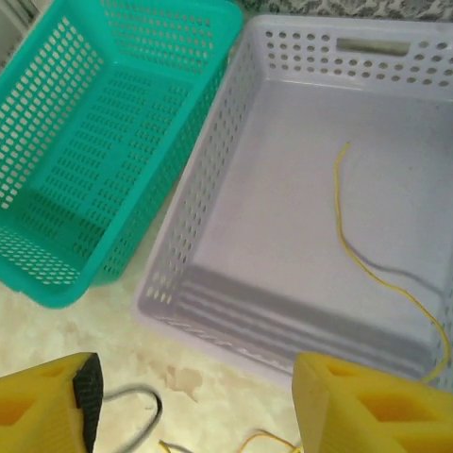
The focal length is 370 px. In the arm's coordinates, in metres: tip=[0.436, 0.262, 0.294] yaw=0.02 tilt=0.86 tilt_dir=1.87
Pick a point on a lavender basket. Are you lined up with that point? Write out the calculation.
Lavender basket: pixel (176, 255)
Going straight down, the gripper lands at: (276, 373)
Offset right in the picture ≈ -0.093 m
Offset up in the picture ≈ 0.110 m
Picture right, in the arm's axes = (cos(yaw), sin(yaw)) = (cos(0.02), sin(0.02)) = (1.000, 0.020)
Picture up, in the arm's axes = (-sin(yaw), cos(yaw)) = (-0.020, 1.000)
Move = offset right · picture right + offset up · picture up = -0.093 · (1.000, 0.020) + 0.110 · (-0.020, 1.000) = (-0.095, 0.108) m
Goal = tip + move = (0.436, 0.262) + (-0.095, 0.108) = (0.341, 0.370) m
Length of the move = √((-0.095)² + 0.108²) = 0.144 m
Lined up (within 0.02 m)? 0.144 ≥ 0.02, so no
